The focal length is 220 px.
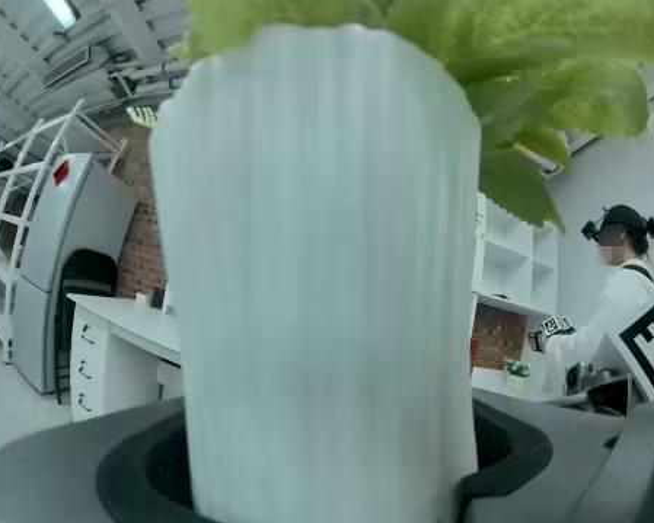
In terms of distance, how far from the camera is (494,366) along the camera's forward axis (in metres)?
1.223

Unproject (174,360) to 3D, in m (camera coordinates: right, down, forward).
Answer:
(-0.591, 0.364, 0.692)

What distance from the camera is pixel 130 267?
54.30 inches

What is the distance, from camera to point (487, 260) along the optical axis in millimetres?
1270

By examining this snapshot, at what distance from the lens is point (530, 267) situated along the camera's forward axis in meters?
1.138

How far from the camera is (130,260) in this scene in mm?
1391

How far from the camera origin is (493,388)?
1010 millimetres

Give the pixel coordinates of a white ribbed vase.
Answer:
(319, 283)

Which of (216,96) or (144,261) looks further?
(144,261)

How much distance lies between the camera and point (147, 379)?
0.999 meters

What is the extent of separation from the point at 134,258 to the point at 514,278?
2.750 meters

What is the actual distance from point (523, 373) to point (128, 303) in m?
2.558

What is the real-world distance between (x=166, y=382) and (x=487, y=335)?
2184 mm

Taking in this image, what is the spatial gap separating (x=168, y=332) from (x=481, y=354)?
187.8cm

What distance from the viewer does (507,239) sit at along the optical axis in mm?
1335

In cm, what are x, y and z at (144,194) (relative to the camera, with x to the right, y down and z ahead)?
(-149.5, -59.1, 151.6)
